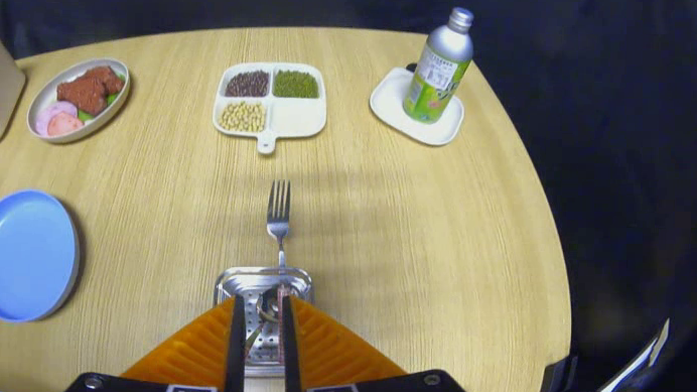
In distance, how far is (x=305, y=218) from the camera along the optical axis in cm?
37.9

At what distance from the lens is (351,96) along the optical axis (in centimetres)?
48.8

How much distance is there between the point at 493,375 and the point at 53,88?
86.6cm

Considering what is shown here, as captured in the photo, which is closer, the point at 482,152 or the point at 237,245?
the point at 237,245

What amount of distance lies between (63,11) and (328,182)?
805 millimetres

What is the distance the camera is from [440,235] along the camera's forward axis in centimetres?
39.7

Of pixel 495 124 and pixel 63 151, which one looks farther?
pixel 495 124

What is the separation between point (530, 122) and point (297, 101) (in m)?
0.601

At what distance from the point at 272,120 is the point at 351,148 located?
11.5 cm

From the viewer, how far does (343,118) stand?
46.4 cm

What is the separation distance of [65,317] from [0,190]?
0.931 ft

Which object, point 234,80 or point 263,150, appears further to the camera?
point 234,80

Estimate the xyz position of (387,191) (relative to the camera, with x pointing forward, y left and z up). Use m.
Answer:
(0.414, -0.049, 0.005)

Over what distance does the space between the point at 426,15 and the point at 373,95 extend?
33.9 centimetres

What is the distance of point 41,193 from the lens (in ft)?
0.953

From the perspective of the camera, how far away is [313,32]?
57.1 centimetres

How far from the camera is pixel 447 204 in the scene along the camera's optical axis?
420mm

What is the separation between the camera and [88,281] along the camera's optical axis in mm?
288

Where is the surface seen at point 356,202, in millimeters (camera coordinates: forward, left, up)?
(400, -10, -9)

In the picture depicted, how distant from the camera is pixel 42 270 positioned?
0.269m

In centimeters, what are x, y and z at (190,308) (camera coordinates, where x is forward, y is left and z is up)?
(30.4, 15.9, -14.3)
